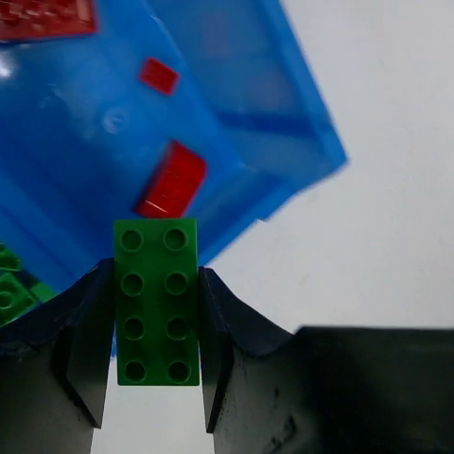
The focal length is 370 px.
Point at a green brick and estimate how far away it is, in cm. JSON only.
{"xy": [156, 250], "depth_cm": 13.7}
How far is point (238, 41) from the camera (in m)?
0.19
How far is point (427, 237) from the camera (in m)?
0.44
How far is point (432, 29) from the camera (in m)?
0.34
